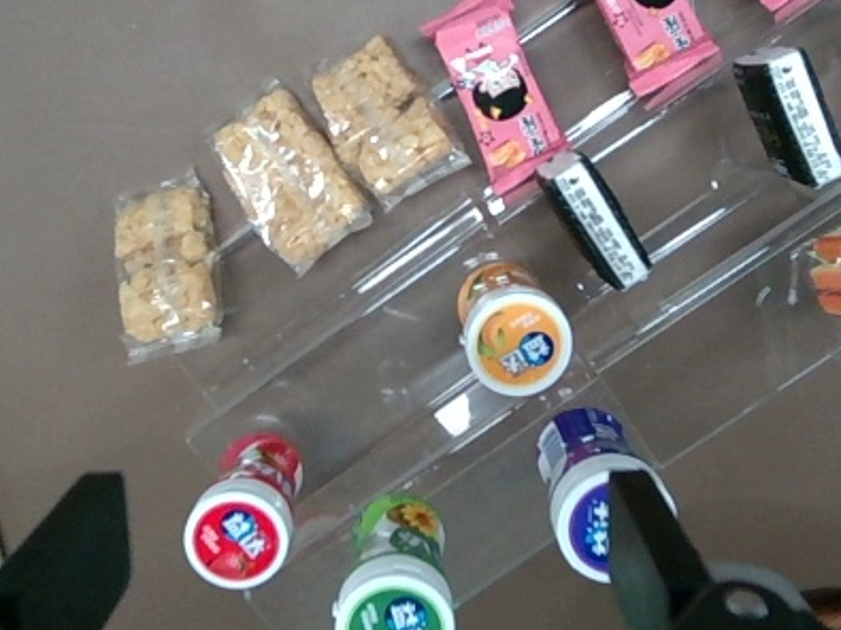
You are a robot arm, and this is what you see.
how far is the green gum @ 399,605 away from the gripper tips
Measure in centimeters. 25.2 centimeters.
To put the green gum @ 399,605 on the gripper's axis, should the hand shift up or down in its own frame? Down.
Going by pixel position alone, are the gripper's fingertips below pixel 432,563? No.
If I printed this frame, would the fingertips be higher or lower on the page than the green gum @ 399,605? Higher.
